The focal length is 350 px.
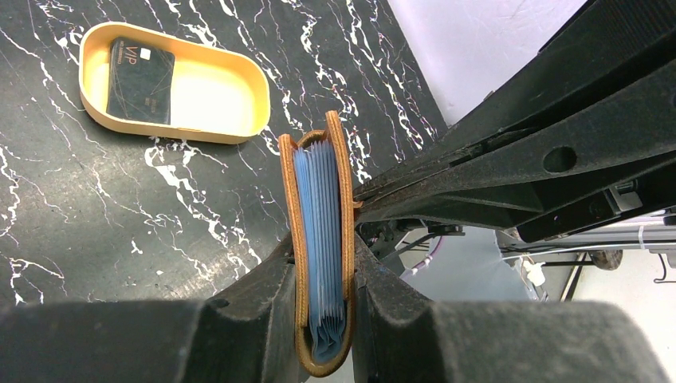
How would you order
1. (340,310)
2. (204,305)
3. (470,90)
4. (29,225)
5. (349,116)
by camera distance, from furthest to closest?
(470,90)
(349,116)
(29,225)
(340,310)
(204,305)

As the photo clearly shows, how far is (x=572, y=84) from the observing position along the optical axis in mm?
106

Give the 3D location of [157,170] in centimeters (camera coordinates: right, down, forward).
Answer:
(-18.9, -2.6, 37.2)

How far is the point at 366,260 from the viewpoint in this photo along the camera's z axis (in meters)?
0.104

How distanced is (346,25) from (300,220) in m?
0.565

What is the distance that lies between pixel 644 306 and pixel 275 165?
3.114m

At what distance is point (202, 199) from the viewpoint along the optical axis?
0.397 m

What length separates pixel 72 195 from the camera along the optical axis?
324 mm

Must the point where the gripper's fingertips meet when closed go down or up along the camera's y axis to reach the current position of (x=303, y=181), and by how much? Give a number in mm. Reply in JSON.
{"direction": "up", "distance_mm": 22}

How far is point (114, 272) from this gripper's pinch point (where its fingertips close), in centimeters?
28.7

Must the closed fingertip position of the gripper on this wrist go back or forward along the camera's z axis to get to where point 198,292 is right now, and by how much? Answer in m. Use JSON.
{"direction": "forward", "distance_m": 0.230}

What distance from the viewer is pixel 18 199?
300 mm

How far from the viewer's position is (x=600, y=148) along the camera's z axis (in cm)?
10.0

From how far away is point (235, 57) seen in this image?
15.92 inches

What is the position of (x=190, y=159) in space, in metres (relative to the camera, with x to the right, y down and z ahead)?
(-0.163, -0.040, 0.395)

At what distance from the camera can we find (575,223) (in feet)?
0.458

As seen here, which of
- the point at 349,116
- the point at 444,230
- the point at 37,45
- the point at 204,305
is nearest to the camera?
the point at 204,305

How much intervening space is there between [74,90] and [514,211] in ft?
1.309

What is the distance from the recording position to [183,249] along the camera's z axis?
14.82 inches

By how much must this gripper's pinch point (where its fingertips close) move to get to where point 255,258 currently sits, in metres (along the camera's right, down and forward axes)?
(-0.092, 0.061, 0.275)

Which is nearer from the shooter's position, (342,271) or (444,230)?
(342,271)

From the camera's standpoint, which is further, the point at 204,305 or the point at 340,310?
the point at 340,310

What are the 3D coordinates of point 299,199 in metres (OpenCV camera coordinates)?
(-0.010, 0.001, 0.101)

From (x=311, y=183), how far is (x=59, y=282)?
1.080 ft

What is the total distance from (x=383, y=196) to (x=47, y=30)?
387 millimetres

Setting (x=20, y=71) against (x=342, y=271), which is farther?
(x=20, y=71)

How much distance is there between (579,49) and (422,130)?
0.578 meters
